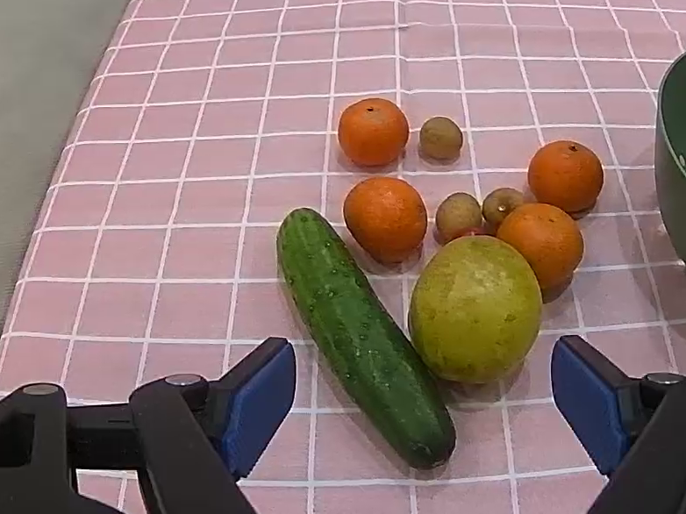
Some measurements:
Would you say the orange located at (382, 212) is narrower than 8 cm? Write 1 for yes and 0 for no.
1
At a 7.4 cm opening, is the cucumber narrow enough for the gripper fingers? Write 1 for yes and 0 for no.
1
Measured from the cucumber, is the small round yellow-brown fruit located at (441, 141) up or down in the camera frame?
Up.
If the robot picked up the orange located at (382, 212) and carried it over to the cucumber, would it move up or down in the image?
Down.
